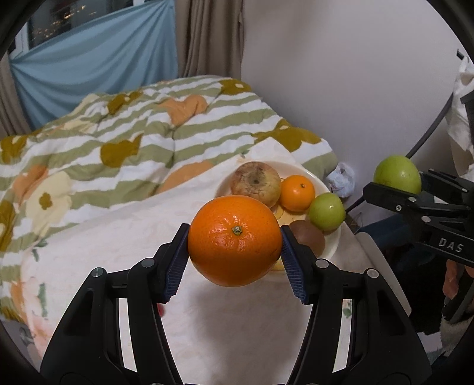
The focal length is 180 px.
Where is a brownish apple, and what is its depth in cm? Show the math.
Location: (255, 184)
Opposite edges: (233, 173), (281, 190)
Size in the image = √((281 - 233)² + (190 - 173)²) = 51 px
Actual size ≈ 6.9 cm
Distance from the camera = focal length · actual size / size in the image = 180 · 6.9 / 51 = 24.4 cm
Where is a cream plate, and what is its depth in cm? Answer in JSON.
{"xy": [333, 245], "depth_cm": 21.9}
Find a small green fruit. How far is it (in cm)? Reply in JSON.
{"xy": [326, 212], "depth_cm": 21.9}
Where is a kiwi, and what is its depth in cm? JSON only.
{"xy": [310, 238], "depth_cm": 21.2}
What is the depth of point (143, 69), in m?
1.03
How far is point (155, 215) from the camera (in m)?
0.26
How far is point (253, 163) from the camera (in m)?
0.25
